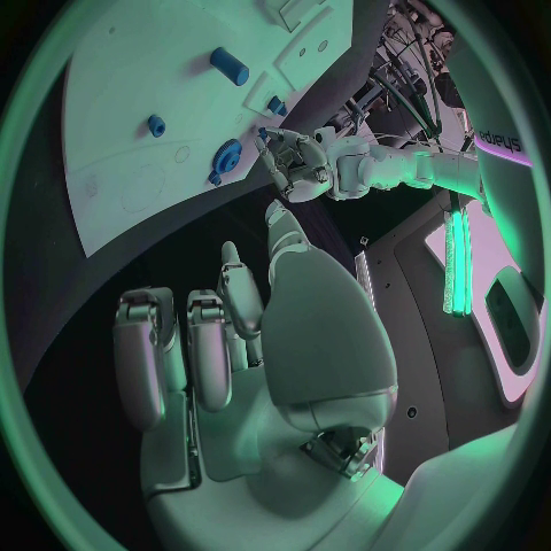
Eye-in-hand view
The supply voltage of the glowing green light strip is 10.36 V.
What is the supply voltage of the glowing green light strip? 10.36 V
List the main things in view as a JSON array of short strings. ["robot hand in the foreground", "second robot hand and arm", "pale board", "blue parts", "cables", "glowing green light strip"]
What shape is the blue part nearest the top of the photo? It is shaped like a cylinder.
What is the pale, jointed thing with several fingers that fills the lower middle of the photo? A robot hand
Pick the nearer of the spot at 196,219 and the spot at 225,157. the spot at 225,157
